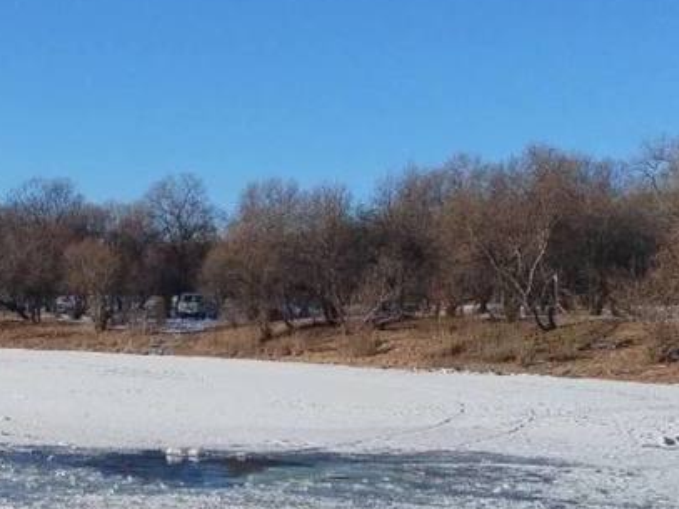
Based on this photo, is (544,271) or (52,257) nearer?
(544,271)

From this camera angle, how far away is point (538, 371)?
123ft

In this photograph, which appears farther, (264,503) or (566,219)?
(566,219)

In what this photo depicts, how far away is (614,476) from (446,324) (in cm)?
3374

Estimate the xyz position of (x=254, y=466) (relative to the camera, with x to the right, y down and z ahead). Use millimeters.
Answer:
(-1202, 2995, 15855)

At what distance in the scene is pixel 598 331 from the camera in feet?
142

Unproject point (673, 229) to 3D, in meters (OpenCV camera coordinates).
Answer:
(12.72, -0.94, 43.51)

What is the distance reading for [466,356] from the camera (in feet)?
135

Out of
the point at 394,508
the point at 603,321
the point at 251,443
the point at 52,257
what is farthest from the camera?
the point at 52,257

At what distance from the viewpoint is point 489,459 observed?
16502 millimetres

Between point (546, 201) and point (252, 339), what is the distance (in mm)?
14065

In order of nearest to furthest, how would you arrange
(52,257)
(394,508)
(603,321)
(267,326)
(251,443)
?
(394,508) → (251,443) → (603,321) → (267,326) → (52,257)

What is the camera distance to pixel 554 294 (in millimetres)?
48133

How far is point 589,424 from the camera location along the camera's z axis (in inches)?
824

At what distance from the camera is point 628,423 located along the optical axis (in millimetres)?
21189

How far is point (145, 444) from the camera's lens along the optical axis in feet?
59.4

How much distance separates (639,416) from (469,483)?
30.3ft

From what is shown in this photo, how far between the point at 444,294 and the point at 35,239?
94.3 ft

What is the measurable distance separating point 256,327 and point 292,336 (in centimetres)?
248

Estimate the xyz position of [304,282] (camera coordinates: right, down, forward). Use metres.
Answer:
(-1.74, 1.41, 56.10)

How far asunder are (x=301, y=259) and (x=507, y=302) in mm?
11640

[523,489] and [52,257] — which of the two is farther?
[52,257]

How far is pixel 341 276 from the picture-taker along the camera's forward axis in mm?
56149
